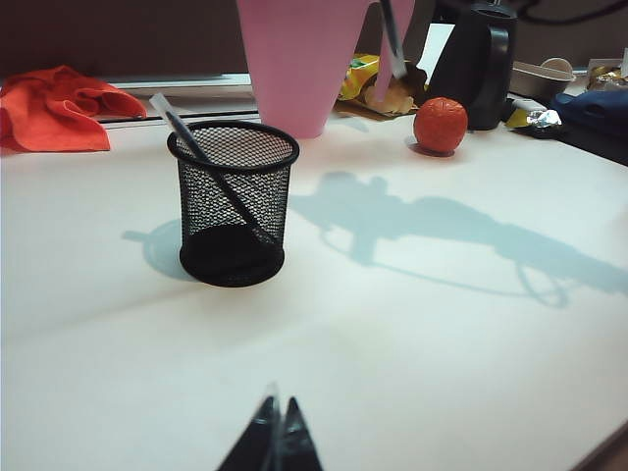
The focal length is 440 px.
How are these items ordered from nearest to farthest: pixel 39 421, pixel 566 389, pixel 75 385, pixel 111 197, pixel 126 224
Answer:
1. pixel 39 421
2. pixel 75 385
3. pixel 566 389
4. pixel 126 224
5. pixel 111 197

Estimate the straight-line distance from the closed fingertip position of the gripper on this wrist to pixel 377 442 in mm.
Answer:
171

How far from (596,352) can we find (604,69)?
101.1 cm

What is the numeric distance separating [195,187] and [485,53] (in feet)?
1.778

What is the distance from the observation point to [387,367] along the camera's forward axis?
0.288 metres

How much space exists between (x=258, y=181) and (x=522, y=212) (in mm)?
339

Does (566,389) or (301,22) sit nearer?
(566,389)

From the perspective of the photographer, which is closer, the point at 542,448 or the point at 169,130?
the point at 542,448

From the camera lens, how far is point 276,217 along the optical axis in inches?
12.88

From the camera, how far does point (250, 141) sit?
0.340m

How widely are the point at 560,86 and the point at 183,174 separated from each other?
2.733 feet

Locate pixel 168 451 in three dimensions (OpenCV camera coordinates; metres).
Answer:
(-0.077, 0.108, 0.225)

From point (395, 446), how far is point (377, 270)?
0.158m

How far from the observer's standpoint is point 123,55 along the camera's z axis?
64.2cm

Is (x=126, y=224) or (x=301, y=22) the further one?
(x=301, y=22)

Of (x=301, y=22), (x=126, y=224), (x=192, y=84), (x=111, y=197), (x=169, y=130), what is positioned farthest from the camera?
(x=192, y=84)

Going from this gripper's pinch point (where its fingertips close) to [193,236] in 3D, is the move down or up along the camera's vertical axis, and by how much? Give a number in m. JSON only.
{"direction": "up", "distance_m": 0.038}

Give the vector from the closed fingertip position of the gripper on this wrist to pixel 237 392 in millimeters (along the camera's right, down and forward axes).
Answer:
(-39, 52, 163)

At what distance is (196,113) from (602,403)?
569 mm

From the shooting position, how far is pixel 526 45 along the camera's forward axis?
101.0 cm

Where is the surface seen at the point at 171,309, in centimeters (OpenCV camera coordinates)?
(-10.4, 5.0, 30.6)

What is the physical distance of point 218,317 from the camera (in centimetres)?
30.6

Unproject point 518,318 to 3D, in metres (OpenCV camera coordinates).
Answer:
(0.152, 0.063, 0.347)

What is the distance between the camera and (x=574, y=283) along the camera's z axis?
0.398 m

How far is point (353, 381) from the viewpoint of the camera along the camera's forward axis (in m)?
0.275

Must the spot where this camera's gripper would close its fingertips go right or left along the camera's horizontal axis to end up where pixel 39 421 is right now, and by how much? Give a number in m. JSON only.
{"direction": "left", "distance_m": 0.135}

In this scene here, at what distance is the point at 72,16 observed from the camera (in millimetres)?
582
